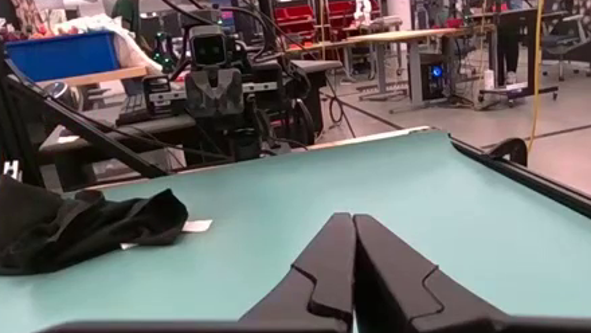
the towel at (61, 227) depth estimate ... 60.9 cm
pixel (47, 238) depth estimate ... 61.1 cm
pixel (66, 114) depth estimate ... 78.9 cm
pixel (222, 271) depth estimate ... 52.9 cm
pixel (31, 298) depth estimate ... 52.7 cm
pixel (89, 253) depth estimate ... 60.6 cm
